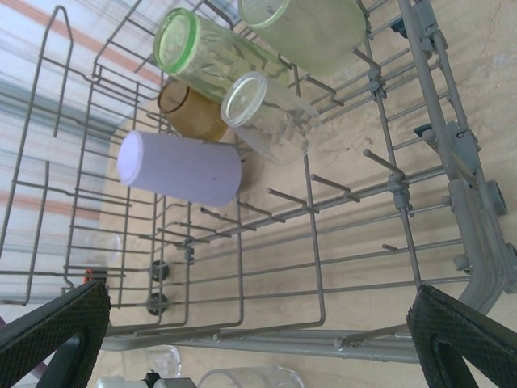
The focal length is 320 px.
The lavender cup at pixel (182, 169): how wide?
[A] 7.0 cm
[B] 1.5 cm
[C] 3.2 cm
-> [A] 7.0 cm
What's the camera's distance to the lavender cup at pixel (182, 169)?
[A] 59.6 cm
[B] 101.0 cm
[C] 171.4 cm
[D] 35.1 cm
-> [D] 35.1 cm
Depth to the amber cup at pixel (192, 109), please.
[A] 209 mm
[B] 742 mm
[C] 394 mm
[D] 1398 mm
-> [C] 394 mm
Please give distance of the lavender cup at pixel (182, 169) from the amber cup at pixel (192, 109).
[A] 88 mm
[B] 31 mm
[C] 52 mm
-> [A] 88 mm
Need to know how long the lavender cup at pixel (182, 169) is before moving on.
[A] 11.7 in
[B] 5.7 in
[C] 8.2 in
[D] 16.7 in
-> [B] 5.7 in
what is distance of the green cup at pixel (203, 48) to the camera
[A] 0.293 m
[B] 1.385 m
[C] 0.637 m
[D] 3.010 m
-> [A] 0.293 m
